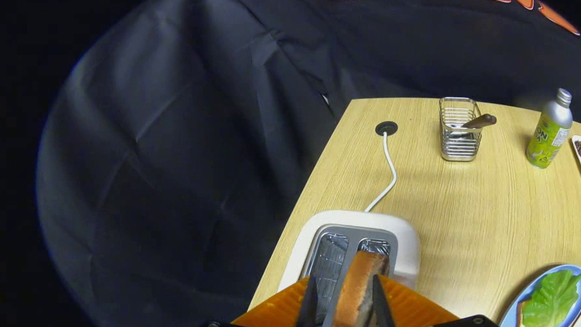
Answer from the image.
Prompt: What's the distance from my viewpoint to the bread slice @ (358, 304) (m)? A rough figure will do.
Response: Approximately 0.10 m.

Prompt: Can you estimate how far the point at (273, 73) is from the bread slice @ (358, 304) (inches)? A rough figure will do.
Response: It's about 31 in.

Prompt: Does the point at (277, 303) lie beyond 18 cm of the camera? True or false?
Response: false

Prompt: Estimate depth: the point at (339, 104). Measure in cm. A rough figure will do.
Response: It's 86 cm away.

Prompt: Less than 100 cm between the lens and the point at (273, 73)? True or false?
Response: true

